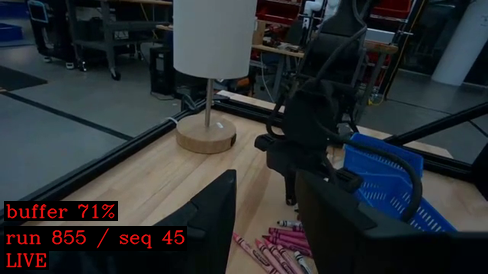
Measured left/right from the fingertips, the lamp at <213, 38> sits 6.7cm to the left.
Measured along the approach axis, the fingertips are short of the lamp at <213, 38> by 37.1cm.
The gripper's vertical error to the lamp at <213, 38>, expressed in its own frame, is 7.4cm up.
